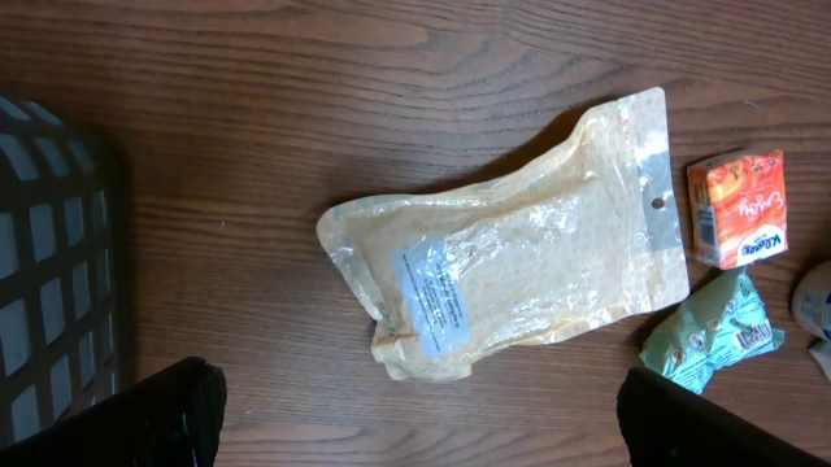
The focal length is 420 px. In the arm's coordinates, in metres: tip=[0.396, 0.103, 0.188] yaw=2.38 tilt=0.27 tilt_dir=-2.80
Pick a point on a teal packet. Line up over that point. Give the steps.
Teal packet: at (717, 331)
Spot straight below the gripper: (381, 233)
Error right in the image ≈ 0.234 m
Error up in the image ≈ -0.075 m
Image right, in the arm's axes = (cos(yaw), sin(yaw)) = (cos(2.38), sin(2.38)) = (-0.724, 0.690)
Image up, in the arm's axes = (-sin(yaw), cos(yaw)) = (-0.690, -0.724)
Move = error right × image right + error up × image up = 0.234 × (-0.724, 0.690) + (-0.075) × (-0.690, -0.724) = (-0.118, 0.216) m
Target = tip + move = (0.396, 0.103) + (-0.118, 0.216) = (0.278, 0.319) m
Length of the move = √((-0.118)² + 0.216²) = 0.246 m
Lined up before moving (within 0.02 m)? 0.246 ≥ 0.02, so no
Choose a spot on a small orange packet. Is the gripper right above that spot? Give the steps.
Small orange packet: at (736, 180)
Spot straight below the gripper: (381, 233)
Error right in the image ≈ 0.235 m
Error up in the image ≈ 0.030 m
Image right, in the arm's axes = (cos(yaw), sin(yaw)) = (cos(2.38), sin(2.38)) = (-0.724, 0.690)
Image up, in the arm's axes = (-sin(yaw), cos(yaw)) = (-0.690, -0.724)
Move = error right × image right + error up × image up = 0.235 × (-0.724, 0.690) + 0.030 × (-0.690, -0.724) = (-0.191, 0.140) m
Target = tip + move = (0.396, 0.103) + (-0.191, 0.140) = (0.205, 0.243) m
Length of the move = √((-0.191)² + 0.140²) = 0.237 m
Lined up (within 0.02 m)? 0.237 ≥ 0.02, so no
